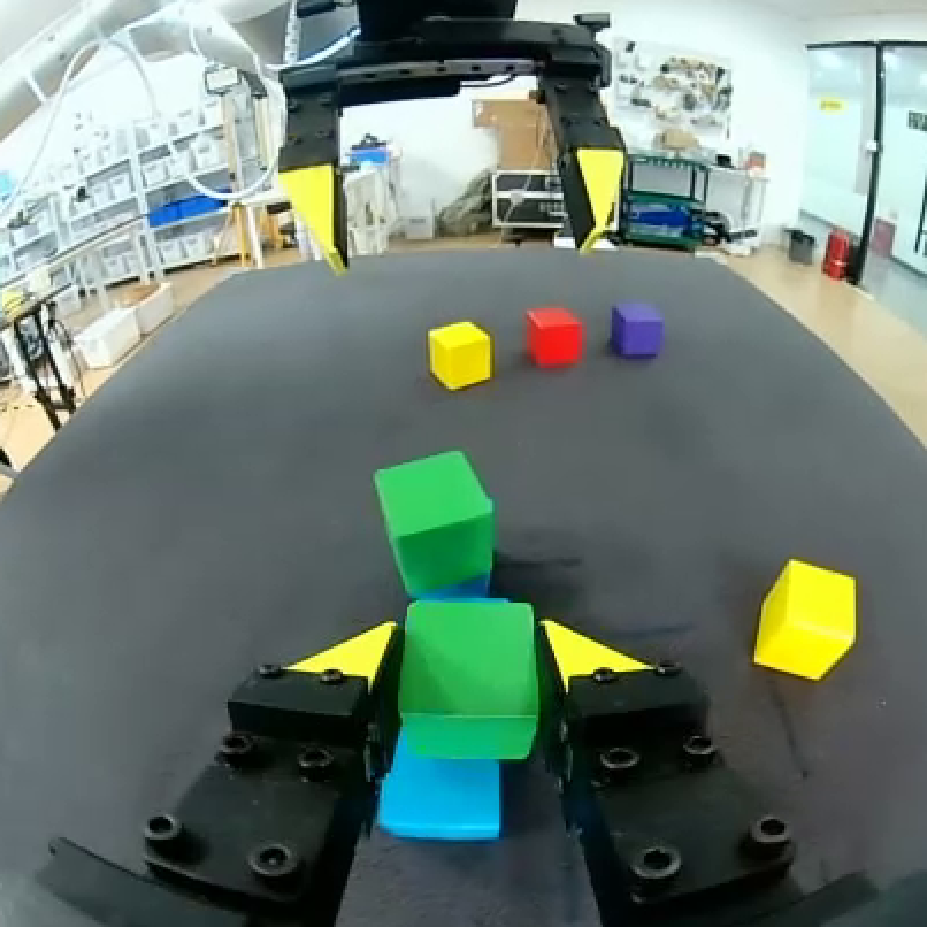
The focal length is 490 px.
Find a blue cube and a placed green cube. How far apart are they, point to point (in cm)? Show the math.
Blue cube: pixel (445, 794), depth: about 9.8 cm
Placed green cube: pixel (433, 521), depth: about 13.7 cm
Difference in the image plane: about 6.5 cm
Depth difference = 13.7 - 9.8 = 3.9 cm
Distance = sqrt(difference in the image plane^2 + depth difference^2) = sqrt(6.5^2 + 3.9^2) = 7.6 cm
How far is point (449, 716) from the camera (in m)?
0.09
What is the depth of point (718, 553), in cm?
19.5
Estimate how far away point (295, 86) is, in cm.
14.4
